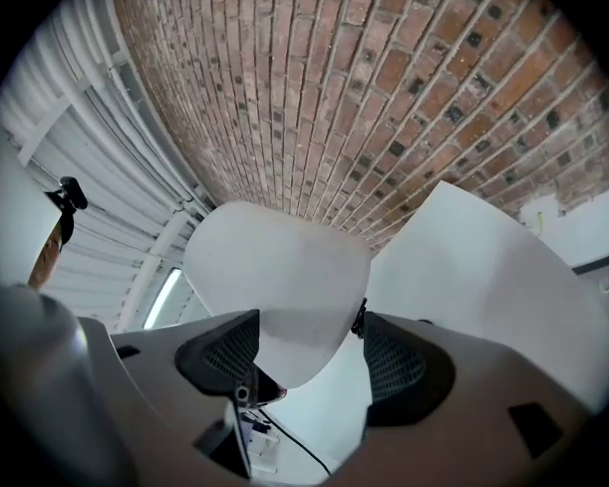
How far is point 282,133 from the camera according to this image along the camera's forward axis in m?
0.514

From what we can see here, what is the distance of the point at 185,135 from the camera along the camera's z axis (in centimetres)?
82.8

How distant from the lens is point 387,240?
30.85 inches

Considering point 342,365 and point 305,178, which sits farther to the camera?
point 305,178

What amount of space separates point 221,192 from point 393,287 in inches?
72.89

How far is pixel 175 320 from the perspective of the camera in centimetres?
317.4

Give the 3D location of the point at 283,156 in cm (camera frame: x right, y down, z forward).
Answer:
(-9.8, -40.1, 63.2)

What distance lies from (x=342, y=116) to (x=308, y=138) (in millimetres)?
164

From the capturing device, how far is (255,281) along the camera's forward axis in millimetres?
104

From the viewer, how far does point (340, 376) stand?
0.333 meters

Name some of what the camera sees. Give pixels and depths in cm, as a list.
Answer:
- shade (281, 268): 10.5 cm

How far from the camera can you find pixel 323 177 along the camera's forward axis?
2.065ft

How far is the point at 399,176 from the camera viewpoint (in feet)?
1.408

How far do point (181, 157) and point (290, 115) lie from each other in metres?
1.633

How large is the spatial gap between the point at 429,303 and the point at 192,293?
16.237ft

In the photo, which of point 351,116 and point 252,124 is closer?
point 351,116

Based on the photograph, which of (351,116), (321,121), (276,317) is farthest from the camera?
(321,121)

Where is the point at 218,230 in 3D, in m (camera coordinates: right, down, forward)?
(-0.073, -0.011, 0.117)
